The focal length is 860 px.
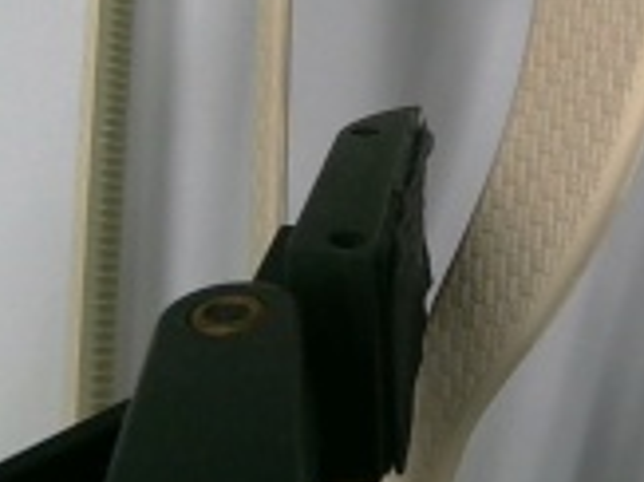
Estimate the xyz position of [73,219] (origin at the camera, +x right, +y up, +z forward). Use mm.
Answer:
(-47, 5, 182)

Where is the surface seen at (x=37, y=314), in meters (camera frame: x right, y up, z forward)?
(-0.053, -0.014, 0.181)

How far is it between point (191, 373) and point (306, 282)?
1.5 cm

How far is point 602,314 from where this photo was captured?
0.164 m

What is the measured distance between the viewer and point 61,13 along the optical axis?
0.618 ft

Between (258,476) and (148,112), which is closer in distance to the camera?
(258,476)

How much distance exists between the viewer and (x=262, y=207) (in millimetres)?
174

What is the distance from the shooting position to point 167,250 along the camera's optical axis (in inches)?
7.01

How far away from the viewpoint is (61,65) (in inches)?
7.35

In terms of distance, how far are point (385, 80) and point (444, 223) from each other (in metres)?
0.032

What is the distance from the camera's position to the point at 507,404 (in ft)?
0.541

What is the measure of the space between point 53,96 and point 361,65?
62 mm

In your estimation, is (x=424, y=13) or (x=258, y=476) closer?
(x=258, y=476)

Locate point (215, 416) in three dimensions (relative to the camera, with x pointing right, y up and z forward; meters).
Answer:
(-0.007, -0.012, 0.065)

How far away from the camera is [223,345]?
7.2cm

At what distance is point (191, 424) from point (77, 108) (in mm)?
133

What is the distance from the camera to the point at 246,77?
18.0cm

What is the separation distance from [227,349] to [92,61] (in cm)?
12.8

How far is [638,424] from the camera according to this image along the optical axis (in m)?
0.161
